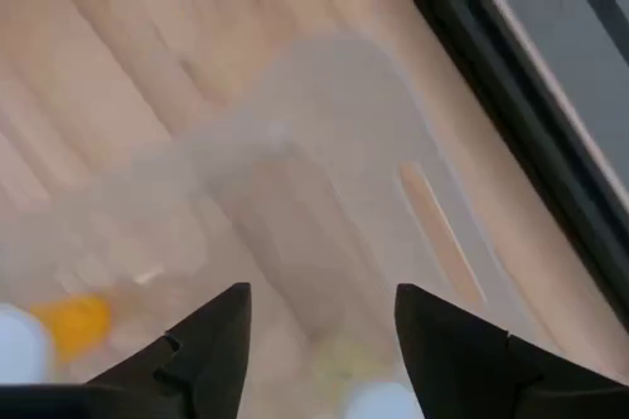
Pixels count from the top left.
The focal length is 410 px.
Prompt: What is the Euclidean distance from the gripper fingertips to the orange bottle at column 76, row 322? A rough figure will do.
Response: Approx. 11 centimeters

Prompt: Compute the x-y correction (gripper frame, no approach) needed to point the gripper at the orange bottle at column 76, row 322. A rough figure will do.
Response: Left: 9 centimeters; down: 3 centimeters

